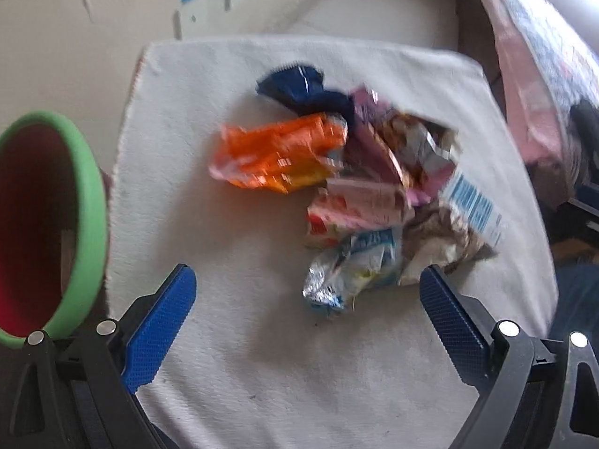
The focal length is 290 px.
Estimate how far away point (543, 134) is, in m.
0.397
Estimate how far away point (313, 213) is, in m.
0.234
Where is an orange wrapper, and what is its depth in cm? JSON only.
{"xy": [283, 156], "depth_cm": 22.5}
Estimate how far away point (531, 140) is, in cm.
42.1
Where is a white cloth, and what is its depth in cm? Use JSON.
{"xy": [275, 391], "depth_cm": 19.4}
